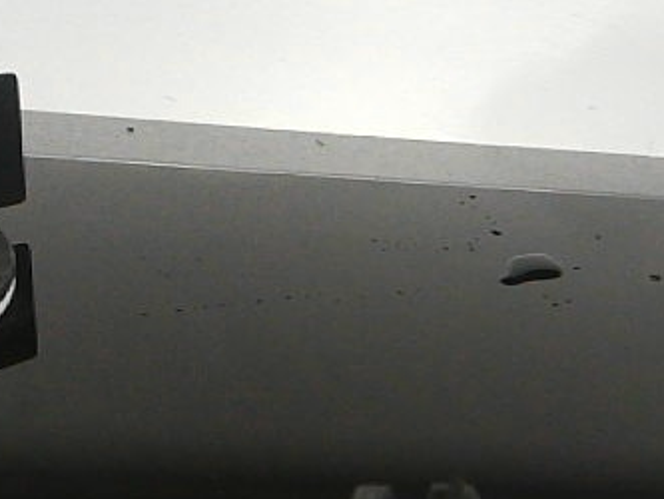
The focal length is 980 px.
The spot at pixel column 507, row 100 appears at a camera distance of 56 cm.
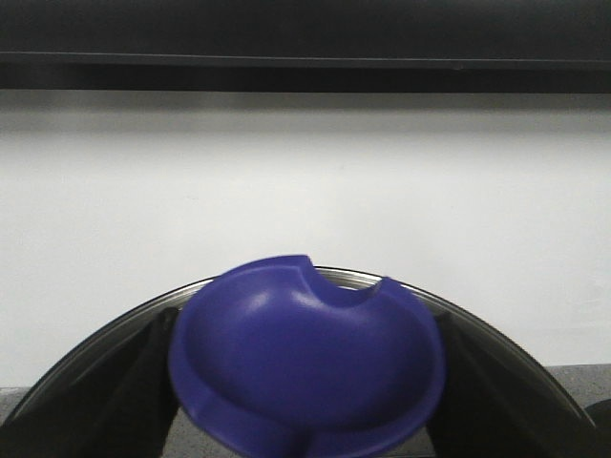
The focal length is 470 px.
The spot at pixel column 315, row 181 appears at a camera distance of 40 cm.
